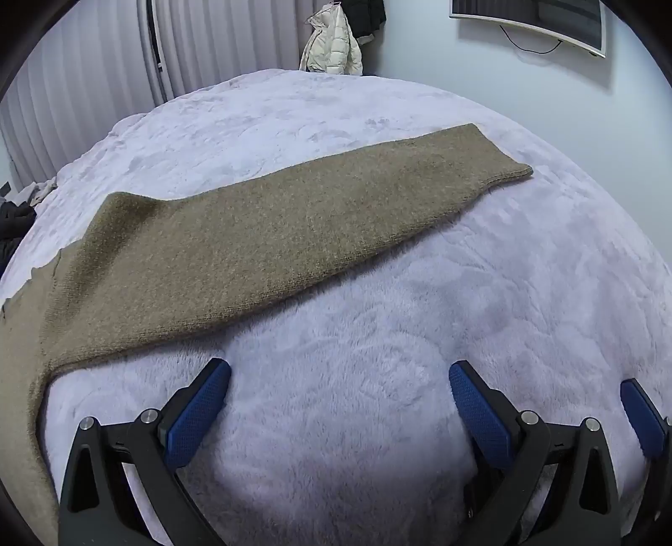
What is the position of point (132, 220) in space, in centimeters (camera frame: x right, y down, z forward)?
(-15.8, -5.1, 14.8)

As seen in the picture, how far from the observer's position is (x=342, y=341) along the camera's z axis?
4.08 inches

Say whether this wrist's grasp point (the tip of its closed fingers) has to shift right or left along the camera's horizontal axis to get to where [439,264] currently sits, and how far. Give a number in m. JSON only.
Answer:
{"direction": "right", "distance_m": 0.050}

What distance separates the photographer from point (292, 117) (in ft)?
0.897

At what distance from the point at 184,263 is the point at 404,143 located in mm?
190

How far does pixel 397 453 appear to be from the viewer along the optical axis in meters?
0.078

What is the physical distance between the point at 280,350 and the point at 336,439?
0.042 meters

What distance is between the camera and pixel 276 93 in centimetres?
37.4

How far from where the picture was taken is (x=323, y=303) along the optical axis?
4.52 inches

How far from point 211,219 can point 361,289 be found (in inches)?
4.23

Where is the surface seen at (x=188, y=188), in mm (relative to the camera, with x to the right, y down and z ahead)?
(-139, -91, 200)

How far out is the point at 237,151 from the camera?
230 millimetres

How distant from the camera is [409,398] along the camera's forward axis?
0.287 feet

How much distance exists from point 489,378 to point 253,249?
128 mm

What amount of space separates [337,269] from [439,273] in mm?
48

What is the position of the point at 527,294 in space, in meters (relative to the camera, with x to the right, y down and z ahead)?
(0.096, 0.004, 0.106)

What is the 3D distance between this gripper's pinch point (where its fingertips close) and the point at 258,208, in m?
0.098

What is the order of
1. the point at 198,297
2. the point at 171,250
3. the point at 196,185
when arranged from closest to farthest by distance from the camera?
the point at 198,297, the point at 171,250, the point at 196,185

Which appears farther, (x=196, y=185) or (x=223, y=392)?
(x=196, y=185)

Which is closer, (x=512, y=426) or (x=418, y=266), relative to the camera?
(x=512, y=426)

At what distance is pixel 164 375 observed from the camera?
0.096 m

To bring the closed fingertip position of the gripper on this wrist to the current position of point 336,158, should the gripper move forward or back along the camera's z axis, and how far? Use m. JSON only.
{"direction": "forward", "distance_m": 0.048}

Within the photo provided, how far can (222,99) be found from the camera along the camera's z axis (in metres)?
0.451

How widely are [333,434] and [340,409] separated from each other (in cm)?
1.0

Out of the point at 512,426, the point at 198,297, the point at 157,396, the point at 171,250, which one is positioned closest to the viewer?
the point at 512,426

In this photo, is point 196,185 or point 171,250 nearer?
point 171,250

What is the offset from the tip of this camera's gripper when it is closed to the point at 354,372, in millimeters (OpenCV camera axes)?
(6, -2, -35)
